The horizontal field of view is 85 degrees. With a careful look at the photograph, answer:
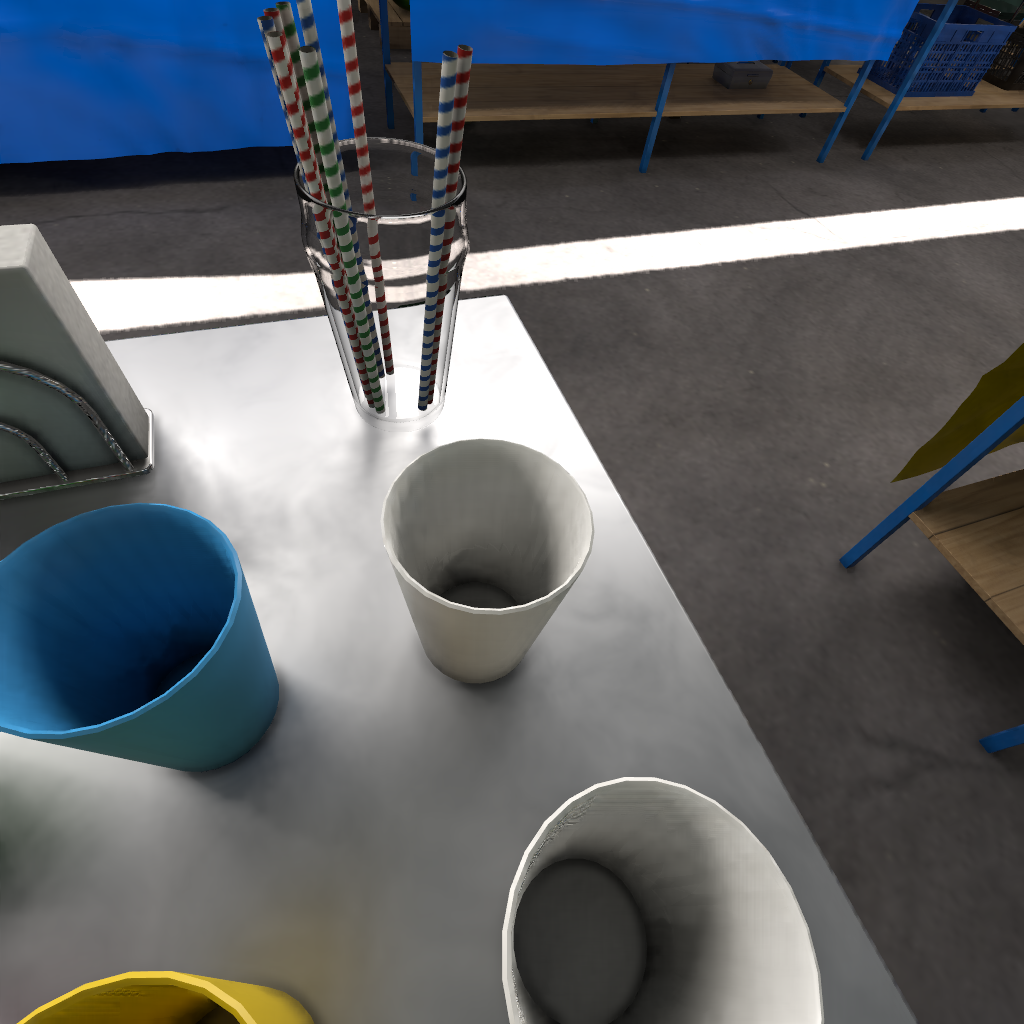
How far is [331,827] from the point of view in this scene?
0.786 feet

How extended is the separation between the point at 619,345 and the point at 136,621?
6.140ft

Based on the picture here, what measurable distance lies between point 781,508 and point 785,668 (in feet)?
1.58

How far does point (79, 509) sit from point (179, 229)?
225.1 cm

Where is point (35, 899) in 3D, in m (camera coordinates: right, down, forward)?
(-0.184, 0.150, 0.216)

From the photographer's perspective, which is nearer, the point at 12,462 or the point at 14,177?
the point at 12,462

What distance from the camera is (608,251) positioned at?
7.472ft

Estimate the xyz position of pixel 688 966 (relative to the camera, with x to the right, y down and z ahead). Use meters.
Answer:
(0.061, 0.158, 0.194)

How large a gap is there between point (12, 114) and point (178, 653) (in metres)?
2.58

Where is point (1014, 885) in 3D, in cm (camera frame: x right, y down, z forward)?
(96.4, 71.6, 106.9)

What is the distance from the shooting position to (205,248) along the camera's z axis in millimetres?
2003

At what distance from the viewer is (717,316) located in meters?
2.09

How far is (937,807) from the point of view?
44.80 inches

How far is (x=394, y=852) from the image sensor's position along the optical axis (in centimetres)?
23.7

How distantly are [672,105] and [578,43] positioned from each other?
65.4 centimetres

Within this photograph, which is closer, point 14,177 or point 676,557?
point 676,557

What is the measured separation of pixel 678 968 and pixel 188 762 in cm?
20.1

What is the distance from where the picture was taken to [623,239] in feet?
7.70

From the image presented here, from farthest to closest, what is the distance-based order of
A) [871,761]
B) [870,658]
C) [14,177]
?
[14,177]
[870,658]
[871,761]

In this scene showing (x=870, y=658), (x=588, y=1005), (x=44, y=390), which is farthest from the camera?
(x=870, y=658)

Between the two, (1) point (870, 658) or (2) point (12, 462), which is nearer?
(2) point (12, 462)

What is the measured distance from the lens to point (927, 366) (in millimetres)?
2037

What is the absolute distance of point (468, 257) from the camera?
214.5 cm
